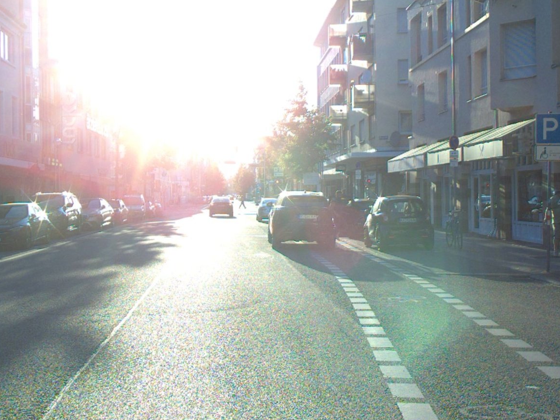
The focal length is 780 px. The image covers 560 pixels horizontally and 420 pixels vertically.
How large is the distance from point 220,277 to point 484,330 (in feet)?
23.2

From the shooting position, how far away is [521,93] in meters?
23.4

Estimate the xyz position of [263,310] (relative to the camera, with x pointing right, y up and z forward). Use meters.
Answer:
(-0.23, -1.33, 10.98)

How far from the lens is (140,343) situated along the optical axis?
8366 millimetres

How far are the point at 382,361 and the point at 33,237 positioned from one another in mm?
20731

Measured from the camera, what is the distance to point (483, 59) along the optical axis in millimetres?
28664

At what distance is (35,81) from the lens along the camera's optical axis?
4199 centimetres

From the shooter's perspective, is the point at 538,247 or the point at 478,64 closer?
the point at 538,247

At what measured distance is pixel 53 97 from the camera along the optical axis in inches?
1896

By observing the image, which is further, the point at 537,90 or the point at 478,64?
the point at 478,64

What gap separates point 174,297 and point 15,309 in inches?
92.5

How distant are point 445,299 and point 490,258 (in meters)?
7.99

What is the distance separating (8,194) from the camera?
40313mm

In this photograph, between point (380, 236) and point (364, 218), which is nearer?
point (380, 236)

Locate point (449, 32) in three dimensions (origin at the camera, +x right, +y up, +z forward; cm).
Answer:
(704, 702, 3207)

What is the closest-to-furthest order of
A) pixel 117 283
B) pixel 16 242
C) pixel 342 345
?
pixel 342 345
pixel 117 283
pixel 16 242

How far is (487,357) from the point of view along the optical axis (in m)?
7.61

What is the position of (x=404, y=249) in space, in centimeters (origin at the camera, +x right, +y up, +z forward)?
(369, -111, 2315)

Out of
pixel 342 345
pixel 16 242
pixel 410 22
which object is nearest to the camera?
pixel 342 345

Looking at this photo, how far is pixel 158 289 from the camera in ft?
42.9

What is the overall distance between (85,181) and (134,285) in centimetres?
4070

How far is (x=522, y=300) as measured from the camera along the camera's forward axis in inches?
468

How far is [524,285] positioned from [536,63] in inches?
439
